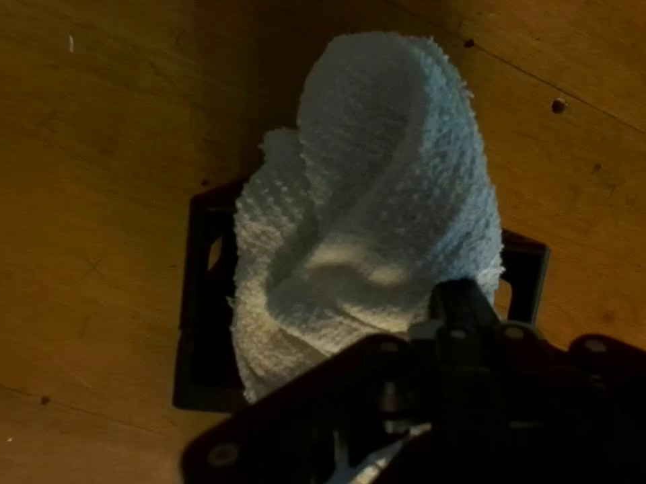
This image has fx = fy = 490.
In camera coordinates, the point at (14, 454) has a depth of 0.334 m.
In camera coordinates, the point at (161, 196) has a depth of 0.303 m.
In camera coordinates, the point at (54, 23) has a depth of 0.284 m.
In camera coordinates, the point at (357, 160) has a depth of 0.172 m.
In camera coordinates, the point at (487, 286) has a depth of 0.167 m.
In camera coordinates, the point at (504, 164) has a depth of 0.305 m.
